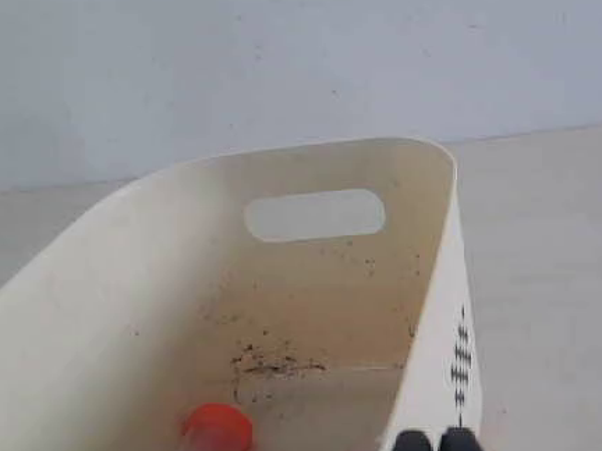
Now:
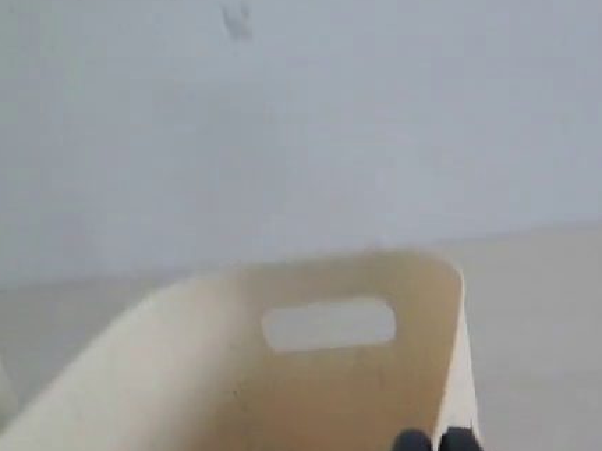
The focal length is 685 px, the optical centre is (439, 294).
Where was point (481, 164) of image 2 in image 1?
[479, 50]
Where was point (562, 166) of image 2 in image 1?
[565, 53]
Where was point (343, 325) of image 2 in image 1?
[334, 218]
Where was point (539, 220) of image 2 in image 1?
[539, 113]
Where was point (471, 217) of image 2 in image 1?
[468, 109]
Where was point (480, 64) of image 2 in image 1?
out of view
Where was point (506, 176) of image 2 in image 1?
[506, 63]
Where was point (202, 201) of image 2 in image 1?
[185, 86]
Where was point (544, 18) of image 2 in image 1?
out of view
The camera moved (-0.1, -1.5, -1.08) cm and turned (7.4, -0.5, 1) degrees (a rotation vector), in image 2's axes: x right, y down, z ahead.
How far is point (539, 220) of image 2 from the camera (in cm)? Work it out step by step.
Same point in image 1: (539, 113)
Lens distortion: small
With the camera's turn undone = (539, 113) rotated by (-7.4, 0.5, -1) degrees = (540, 203)
Disparity in y = 203 - 220 = -17 px
Pixels from centre = 203 - 294 = -91 px
Depth = (focal length * move down - pixels from centre * move ahead) / disparity = (685 * (-1.5) - (-91) * (-1.08)) / (-17) = (-1027.5 - 98.28) / (-17) = -1125.78 / (-17) = 66.2 cm
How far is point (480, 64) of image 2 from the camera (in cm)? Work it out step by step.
Same point in image 1: out of view, so can't triangulate
Depth by eye ~ 60.5 cm
